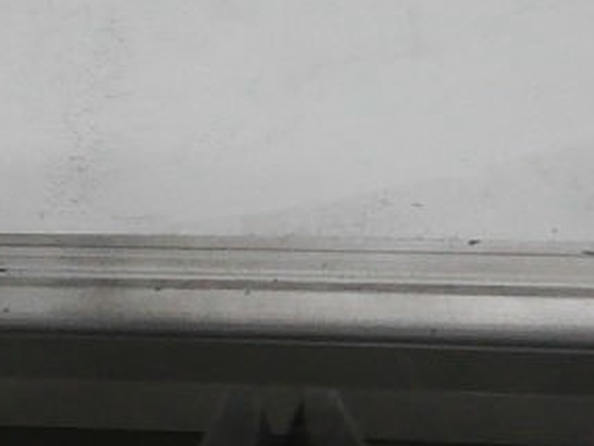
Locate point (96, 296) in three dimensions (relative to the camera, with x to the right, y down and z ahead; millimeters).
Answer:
(-42, 15, 214)

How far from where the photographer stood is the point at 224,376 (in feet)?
0.721

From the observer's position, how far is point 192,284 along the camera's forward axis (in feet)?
0.700

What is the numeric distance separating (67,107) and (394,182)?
7.2cm

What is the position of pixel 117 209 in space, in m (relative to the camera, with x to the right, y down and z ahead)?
(-0.038, -0.003, 0.219)

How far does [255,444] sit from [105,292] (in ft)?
0.401

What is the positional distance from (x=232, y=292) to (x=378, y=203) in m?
0.036

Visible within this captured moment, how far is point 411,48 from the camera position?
0.215 meters

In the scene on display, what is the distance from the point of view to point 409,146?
8.43 inches

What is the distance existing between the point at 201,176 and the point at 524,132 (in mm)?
68

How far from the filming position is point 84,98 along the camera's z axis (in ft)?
0.725

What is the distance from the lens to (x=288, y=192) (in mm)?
216

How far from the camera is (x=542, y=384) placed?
0.213m

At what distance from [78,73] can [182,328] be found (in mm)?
60

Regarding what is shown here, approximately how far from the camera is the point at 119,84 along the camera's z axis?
8.68 inches

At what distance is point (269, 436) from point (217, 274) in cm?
11.3

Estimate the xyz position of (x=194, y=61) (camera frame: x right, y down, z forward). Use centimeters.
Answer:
(-2.2, -3.5, 21.9)

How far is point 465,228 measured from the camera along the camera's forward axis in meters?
0.212
